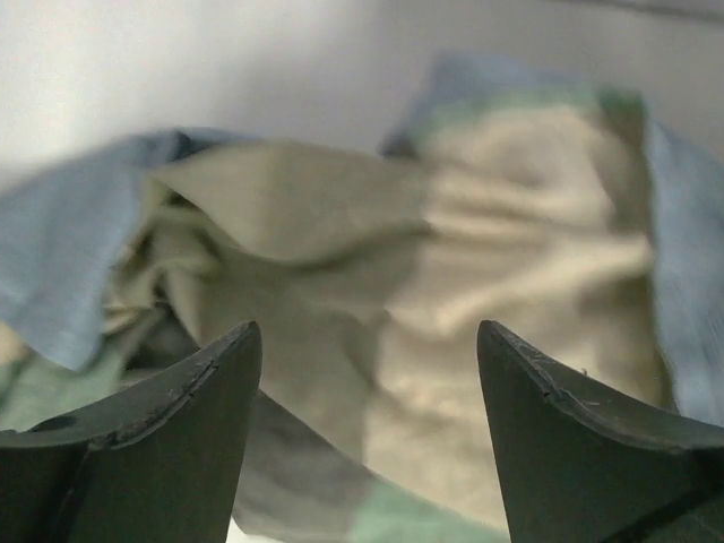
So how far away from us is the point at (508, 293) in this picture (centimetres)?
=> ~26.7 cm
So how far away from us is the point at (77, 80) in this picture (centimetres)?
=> ~43.6 cm
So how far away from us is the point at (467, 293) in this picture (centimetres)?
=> ~27.1 cm
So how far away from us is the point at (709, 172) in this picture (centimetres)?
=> ~27.8 cm
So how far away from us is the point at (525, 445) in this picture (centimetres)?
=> ~10.3 cm
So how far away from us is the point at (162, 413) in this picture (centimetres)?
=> ~8.1 cm
